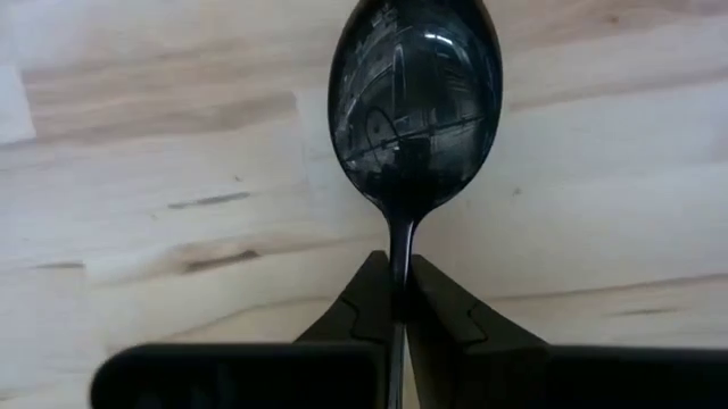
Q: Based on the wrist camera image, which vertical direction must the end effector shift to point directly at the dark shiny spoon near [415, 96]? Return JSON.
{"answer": "up"}
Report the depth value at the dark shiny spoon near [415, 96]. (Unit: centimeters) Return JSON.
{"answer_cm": 8.6}
